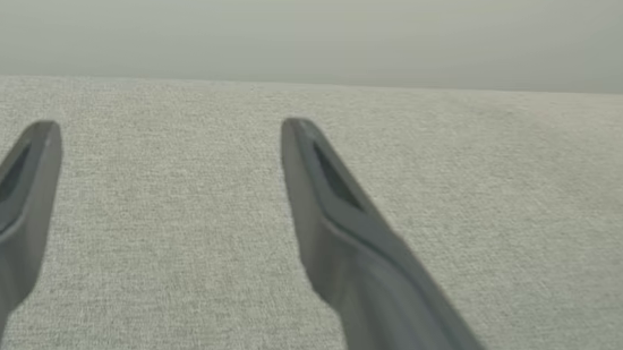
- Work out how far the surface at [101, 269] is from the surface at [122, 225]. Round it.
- approx. 3 centimetres
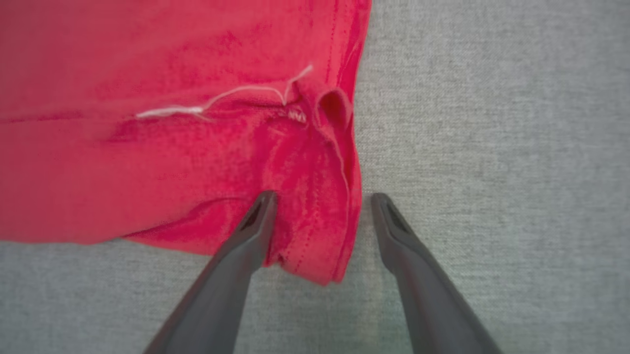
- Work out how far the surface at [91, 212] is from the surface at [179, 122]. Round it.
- approx. 5 centimetres
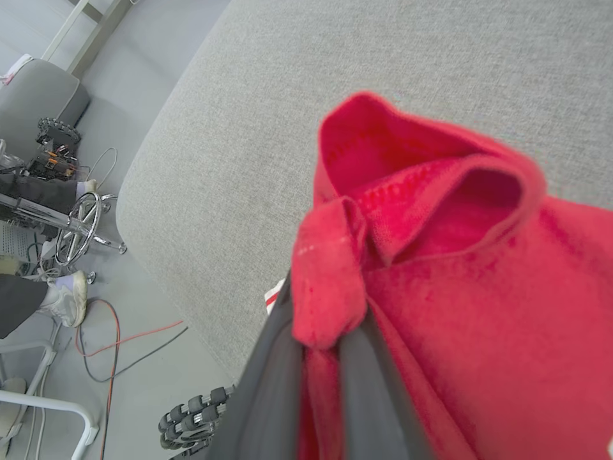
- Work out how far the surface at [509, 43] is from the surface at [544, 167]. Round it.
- approx. 9 centimetres
